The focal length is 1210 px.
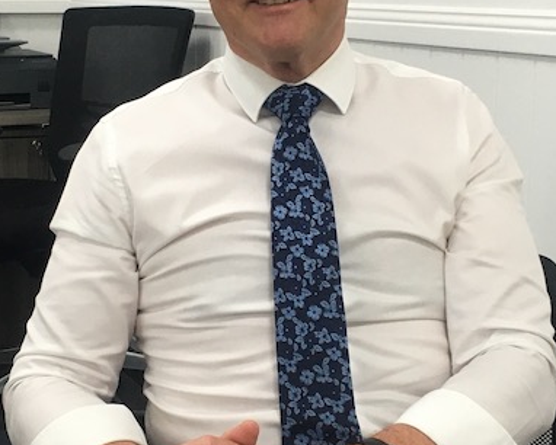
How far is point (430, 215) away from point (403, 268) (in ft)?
0.24

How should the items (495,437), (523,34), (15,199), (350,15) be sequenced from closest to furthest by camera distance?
(495,437), (523,34), (350,15), (15,199)

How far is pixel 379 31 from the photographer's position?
2.41 meters

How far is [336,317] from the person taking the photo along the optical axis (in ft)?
4.66

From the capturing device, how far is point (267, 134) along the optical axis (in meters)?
1.50

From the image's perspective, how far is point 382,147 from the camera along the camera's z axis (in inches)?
59.2

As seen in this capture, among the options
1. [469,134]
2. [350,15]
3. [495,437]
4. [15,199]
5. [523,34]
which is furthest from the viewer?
[15,199]

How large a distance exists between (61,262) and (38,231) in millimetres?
1627

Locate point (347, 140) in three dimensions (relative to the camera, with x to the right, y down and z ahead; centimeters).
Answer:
(8, -10, 150)

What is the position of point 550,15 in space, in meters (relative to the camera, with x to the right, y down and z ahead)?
(0.43, -0.33, 1.95)

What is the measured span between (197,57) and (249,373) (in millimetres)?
2094

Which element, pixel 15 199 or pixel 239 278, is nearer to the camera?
pixel 239 278

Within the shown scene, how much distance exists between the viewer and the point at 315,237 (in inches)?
56.4

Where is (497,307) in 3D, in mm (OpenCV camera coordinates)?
(256, 100, 1430)

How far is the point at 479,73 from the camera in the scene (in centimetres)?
214

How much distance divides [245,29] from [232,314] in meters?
0.35

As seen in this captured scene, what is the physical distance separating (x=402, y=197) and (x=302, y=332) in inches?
8.5

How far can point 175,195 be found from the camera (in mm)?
1471

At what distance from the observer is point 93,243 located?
146 centimetres

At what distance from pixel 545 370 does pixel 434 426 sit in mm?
171

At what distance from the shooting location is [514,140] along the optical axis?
81.3 inches

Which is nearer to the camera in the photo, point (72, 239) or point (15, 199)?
point (72, 239)
